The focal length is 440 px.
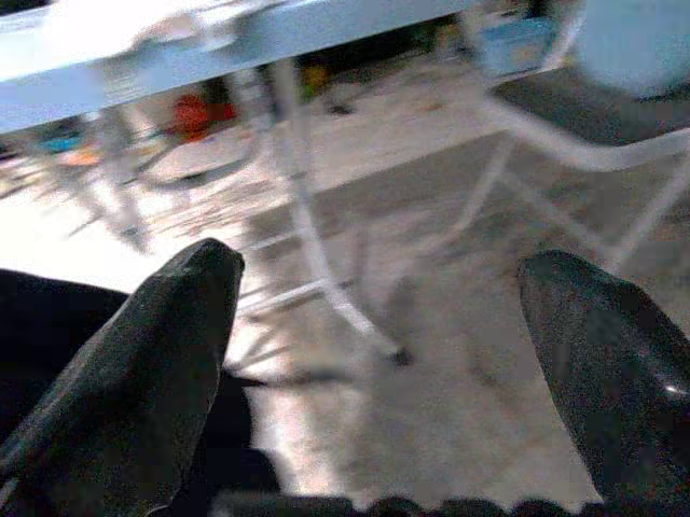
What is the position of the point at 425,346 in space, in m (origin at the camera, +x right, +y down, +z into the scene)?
(0.176, 0.199, 0.943)

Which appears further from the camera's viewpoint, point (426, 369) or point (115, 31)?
point (426, 369)

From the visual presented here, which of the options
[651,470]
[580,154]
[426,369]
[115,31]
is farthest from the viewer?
[426,369]

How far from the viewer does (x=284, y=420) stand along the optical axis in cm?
87.0

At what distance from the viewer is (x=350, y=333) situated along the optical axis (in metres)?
1.003

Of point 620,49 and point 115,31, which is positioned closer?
point 115,31

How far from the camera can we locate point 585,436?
0.250 ft

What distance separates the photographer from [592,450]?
2.94 inches

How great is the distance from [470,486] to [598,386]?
0.806 meters

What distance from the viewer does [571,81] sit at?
92.2cm

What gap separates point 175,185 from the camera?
83.2cm

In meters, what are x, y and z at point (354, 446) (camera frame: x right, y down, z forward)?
(0.019, 0.362, 0.817)

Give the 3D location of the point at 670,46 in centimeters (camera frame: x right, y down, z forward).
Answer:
(59.8, -38.3, 79.2)

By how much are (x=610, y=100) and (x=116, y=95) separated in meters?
0.874

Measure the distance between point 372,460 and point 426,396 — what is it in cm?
16.1

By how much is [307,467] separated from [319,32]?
2.365 feet

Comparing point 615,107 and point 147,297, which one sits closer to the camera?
point 147,297

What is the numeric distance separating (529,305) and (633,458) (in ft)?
0.122

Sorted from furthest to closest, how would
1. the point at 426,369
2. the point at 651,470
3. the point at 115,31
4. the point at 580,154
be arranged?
1. the point at 426,369
2. the point at 580,154
3. the point at 115,31
4. the point at 651,470

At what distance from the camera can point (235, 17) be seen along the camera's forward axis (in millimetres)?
381

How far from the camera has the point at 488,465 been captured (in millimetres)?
774

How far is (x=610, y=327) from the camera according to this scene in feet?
0.225

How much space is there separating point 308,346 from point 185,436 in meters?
0.941
